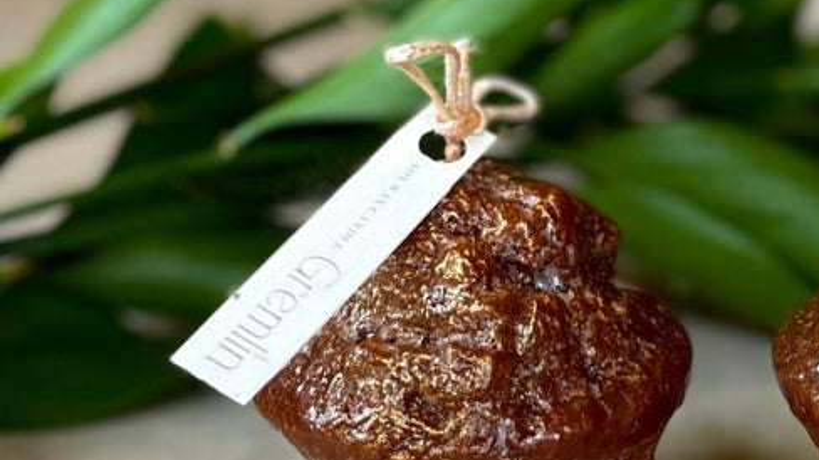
### Give me the width of the white paper tag near <324, 264>, please. Tell me briefly.
Looks like 13 millimetres.

### Tell me the actual length of the white paper tag near <324, 264>. Answer in a sentence.
I'd put the white paper tag near <324, 264> at 60 millimetres.

### Actual length of the knotted twine bow near <462, 91>, please. Answer in a sentence.
It's 25 millimetres long.

